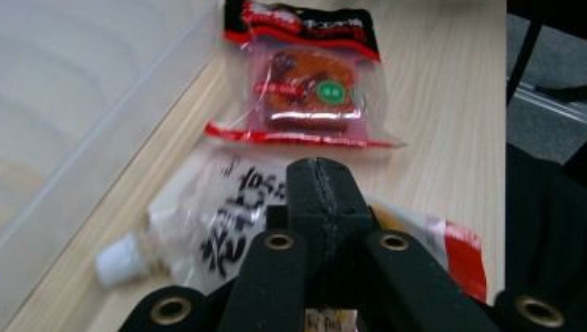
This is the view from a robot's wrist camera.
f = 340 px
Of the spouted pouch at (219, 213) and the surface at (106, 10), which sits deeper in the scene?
the surface at (106, 10)

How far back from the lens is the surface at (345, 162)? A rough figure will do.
about 21 cm

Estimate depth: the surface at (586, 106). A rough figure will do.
about 128 cm

